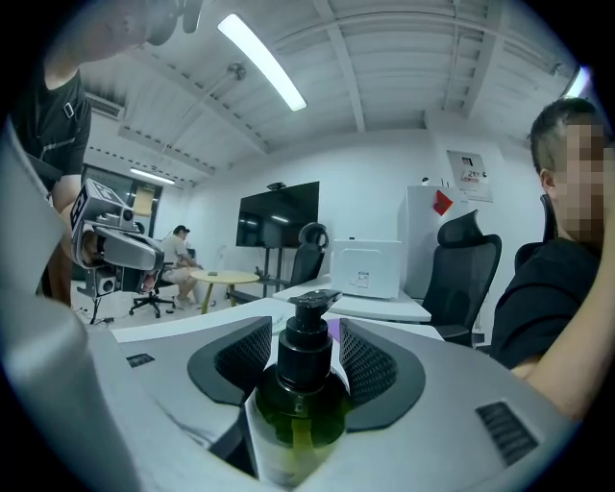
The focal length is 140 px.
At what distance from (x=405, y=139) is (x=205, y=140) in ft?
13.291

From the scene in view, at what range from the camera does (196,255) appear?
3.550 metres

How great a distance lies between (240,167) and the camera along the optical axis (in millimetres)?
3169

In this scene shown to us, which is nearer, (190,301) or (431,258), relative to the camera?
(431,258)

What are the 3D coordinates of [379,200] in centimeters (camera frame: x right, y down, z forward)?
(104.0, -62.4, 182.5)

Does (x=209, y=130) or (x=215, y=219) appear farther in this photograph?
(x=215, y=219)

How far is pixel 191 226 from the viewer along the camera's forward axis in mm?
3900

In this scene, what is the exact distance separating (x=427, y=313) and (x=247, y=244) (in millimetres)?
2182

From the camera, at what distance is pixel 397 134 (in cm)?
177.0

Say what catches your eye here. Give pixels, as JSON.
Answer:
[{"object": "upright pump bottle", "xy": [296, 405]}]

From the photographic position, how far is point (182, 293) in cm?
181.1

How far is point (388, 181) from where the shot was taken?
70.39 inches

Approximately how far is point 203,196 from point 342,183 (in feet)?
13.525

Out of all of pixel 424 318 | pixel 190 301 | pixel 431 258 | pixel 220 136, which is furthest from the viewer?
pixel 220 136

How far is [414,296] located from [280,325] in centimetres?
119.7

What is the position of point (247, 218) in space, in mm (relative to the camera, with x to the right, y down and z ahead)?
(-891, -423, 2177)

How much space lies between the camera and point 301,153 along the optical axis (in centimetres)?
246.2

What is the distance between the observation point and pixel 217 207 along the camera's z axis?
10.961ft
